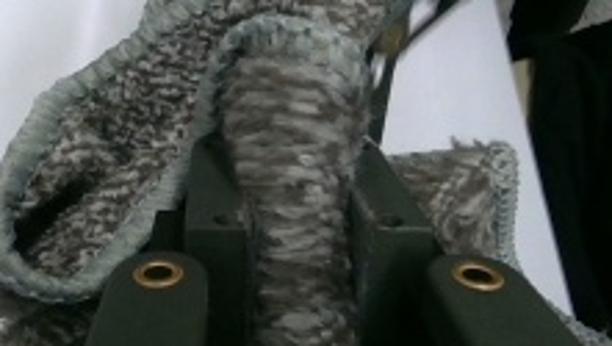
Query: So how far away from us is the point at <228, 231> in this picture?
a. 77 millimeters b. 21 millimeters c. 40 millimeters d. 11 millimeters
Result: a
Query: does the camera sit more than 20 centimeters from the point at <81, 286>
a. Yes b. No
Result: b
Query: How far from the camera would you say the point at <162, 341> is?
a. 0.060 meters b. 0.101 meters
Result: a
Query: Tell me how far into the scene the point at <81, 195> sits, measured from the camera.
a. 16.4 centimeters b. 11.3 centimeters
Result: b
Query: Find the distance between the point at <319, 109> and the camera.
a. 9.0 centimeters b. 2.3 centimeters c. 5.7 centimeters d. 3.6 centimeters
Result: a
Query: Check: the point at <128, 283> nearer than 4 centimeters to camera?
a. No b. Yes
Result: a
